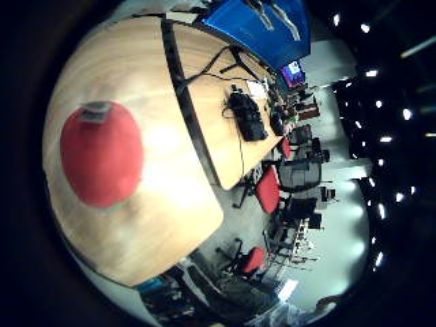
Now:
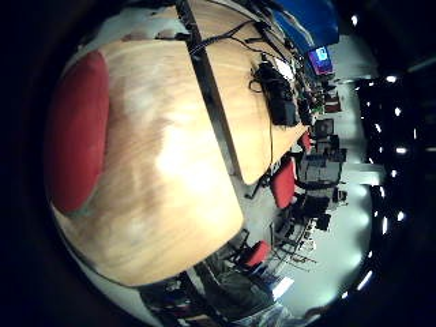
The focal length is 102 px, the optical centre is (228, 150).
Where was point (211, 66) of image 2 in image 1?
[192, 101]
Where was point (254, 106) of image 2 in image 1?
[227, 129]
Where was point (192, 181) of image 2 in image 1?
[185, 186]
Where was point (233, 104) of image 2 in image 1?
[210, 130]
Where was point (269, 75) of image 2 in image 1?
[238, 103]
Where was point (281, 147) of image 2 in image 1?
[254, 158]
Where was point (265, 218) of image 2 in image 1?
[256, 226]
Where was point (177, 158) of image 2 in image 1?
[176, 172]
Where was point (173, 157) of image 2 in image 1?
[173, 171]
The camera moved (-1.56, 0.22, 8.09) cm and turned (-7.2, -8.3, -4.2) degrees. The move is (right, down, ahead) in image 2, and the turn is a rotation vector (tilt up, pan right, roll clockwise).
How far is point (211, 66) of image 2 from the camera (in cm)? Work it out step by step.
Match in image 1: (192, 101)
Lens distortion: too large to triangulate
Depth by eye ≈ 17.0 cm
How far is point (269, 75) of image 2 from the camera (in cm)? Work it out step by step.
Match in image 1: (238, 103)
Lens distortion: too large to triangulate
Depth by eye ≈ 23.4 cm
